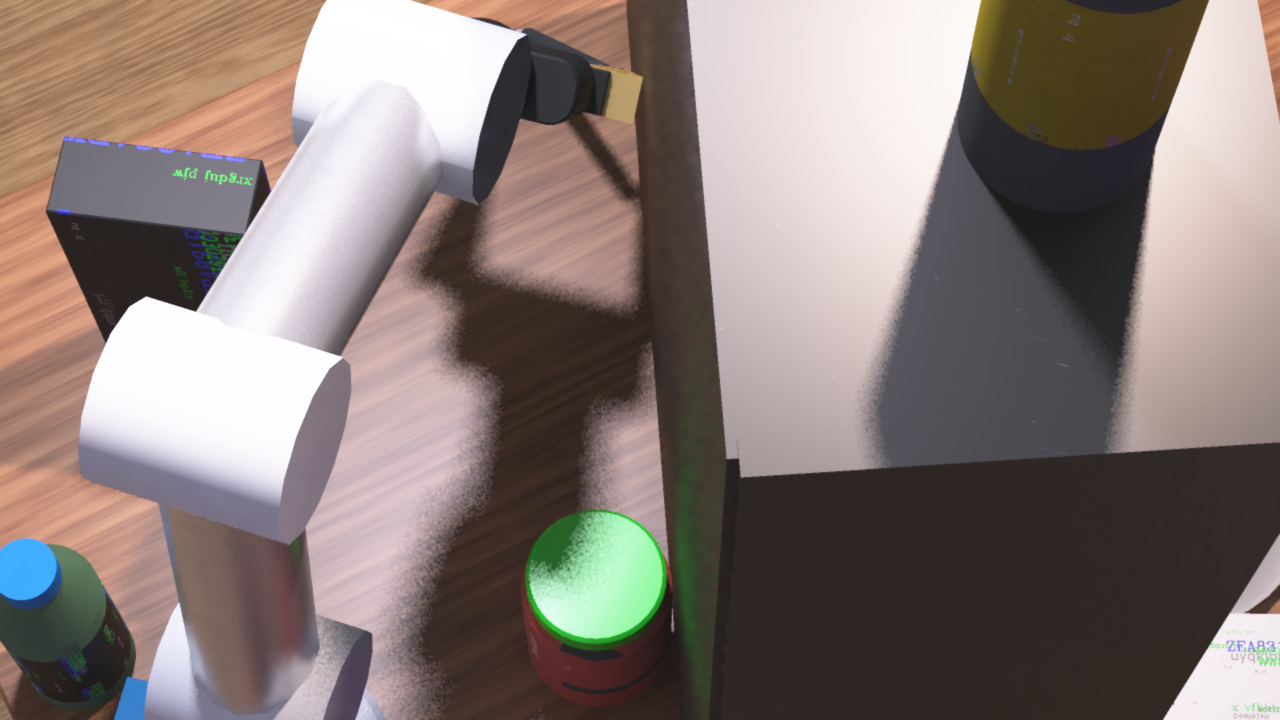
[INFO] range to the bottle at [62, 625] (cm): 128.3
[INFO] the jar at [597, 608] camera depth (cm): 129.0
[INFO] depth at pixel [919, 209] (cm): 80.9
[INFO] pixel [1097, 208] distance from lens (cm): 80.9
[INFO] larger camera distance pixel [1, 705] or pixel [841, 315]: pixel [1, 705]
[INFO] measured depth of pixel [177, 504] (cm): 101.1
